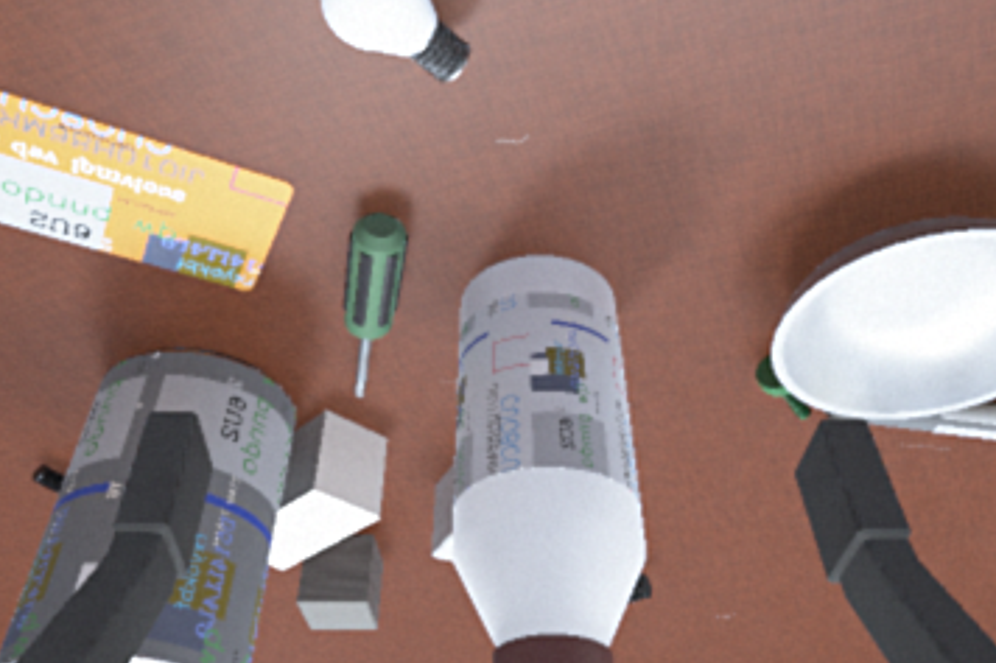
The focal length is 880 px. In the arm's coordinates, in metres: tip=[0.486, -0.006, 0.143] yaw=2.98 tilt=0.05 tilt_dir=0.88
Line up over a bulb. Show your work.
Bulb: pixel (390, 9)
Going straight down, the gripper lands at: (503, 17)
Gap right in the picture ≈ -0.026 m
Gap up in the picture ≈ 0.015 m
Picture right, in the arm's axes = (cos(yaw), sin(yaw)) = (cos(2.98), sin(2.98)) = (-0.987, 0.161)
Picture up, in the arm's axes = (-sin(yaw), cos(yaw)) = (-0.161, -0.987)
Move = gap right × picture right + gap up × picture up = -0.026 × (-0.987, 0.161) + 0.015 × (-0.161, -0.987) = (0.023, -0.019) m
New position = tip + move = (0.486, -0.006) + (0.023, -0.019) = (0.509, -0.025) m
Distance to move = √(0.023² + (-0.019)²) = 0.030 m
Lined up already (within 0.02 m)? 0.030 ≥ 0.02, so no
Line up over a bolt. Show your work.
Bolt: pixel (773, 387)
Going straight down, the gripper lands at: (503, 17)
Gap right in the picture ≈ 0.101 m
Gap up in the picture ≈ -0.136 m
Picture right, in the arm's axes = (cos(yaw), sin(yaw)) = (cos(2.98), sin(2.98)) = (-0.987, 0.161)
Picture up, in the arm's axes = (-sin(yaw), cos(yaw)) = (-0.161, -0.987)
Move = gap right × picture right + gap up × picture up = 0.101 × (-0.987, 0.161) + (-0.136) × (-0.161, -0.987) = (-0.078, 0.150) m
New position = tip + move = (0.486, -0.006) + (-0.078, 0.150) = (0.408, 0.144) m
Distance to move = √((-0.078)² + 0.150²) = 0.169 m
Lined up already (within 0.02 m)? 0.169 ≥ 0.02, so no
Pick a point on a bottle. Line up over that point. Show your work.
Bottle: pixel (546, 488)
Going straight down, the gripper lands at: (503, 17)
Gap right in the picture ≈ 0.015 m
Gap up in the picture ≈ -0.088 m
Picture right, in the arm's axes = (cos(yaw), sin(yaw)) = (cos(2.98), sin(2.98)) = (-0.987, 0.161)
Picture up, in the arm's axes = (-sin(yaw), cos(yaw)) = (-0.161, -0.987)
Move = gap right × picture right + gap up × picture up = 0.015 × (-0.987, 0.161) + (-0.088) × (-0.161, -0.987) = (-0.001, 0.089) m
New position = tip + move = (0.486, -0.006) + (-0.001, 0.089) = (0.485, 0.083) m
Distance to move = √((-0.001)² + 0.089²) = 0.089 m
Lined up already (within 0.02 m)? 0.089 ≥ 0.02, so no
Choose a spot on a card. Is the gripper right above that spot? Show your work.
Card: pixel (127, 191)
Going straight down, the gripper lands at: (503, 17)
Gap right in the picture ≈ -0.109 m
Gap up in the picture ≈ -0.064 m
Picture right, in the arm's axes = (cos(yaw), sin(yaw)) = (cos(2.98), sin(2.98)) = (-0.987, 0.161)
Picture up, in the arm's axes = (-sin(yaw), cos(yaw)) = (-0.161, -0.987)
Move = gap right × picture right + gap up × picture up = -0.109 × (-0.987, 0.161) + (-0.064) × (-0.161, -0.987) = (0.118, 0.046) m
New position = tip + move = (0.486, -0.006) + (0.118, 0.046) = (0.604, 0.040) m
Distance to move = √(0.118² + 0.046²) = 0.127 m
Lined up (within 0.02 m)? 0.127 ≥ 0.02, so no
